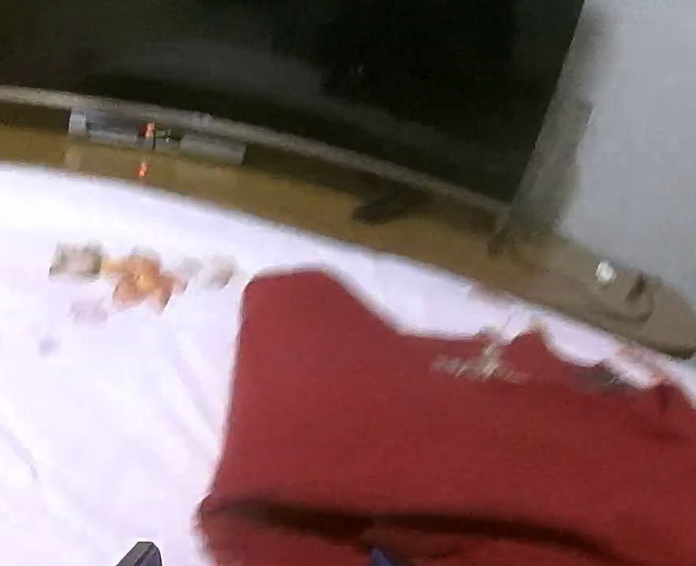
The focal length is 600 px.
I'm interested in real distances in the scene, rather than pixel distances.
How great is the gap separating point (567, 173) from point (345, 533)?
1088 mm

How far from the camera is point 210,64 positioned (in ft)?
2.600

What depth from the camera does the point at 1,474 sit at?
16.4 centimetres

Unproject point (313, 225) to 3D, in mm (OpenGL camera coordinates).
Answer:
(-41, 71, -745)

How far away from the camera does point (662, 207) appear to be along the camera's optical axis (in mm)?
1138

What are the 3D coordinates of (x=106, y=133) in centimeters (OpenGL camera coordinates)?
(-34.2, 23.2, -82.4)

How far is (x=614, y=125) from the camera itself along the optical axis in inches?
42.36

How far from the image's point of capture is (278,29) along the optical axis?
2.541 feet

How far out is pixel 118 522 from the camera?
0.539ft

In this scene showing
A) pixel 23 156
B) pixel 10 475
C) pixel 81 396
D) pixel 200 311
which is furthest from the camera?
pixel 23 156

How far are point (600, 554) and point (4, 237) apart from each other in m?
0.327

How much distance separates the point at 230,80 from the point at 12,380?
67.9cm

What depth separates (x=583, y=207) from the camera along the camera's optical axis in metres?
1.147

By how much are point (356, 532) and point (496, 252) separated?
2.457 ft

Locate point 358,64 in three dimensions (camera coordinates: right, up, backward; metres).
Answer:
(0.022, 0.302, -0.796)

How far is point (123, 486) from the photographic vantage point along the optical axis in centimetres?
17.9

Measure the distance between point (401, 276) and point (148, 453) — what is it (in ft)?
0.851

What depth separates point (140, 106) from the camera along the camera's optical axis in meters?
0.810

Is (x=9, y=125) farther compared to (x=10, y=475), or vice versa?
(x=9, y=125)

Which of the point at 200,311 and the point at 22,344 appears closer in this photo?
the point at 22,344

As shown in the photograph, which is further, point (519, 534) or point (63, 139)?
point (63, 139)

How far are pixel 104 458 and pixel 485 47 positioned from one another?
0.764 meters

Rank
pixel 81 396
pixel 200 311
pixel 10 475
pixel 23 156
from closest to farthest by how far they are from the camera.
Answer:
pixel 10 475 < pixel 81 396 < pixel 200 311 < pixel 23 156
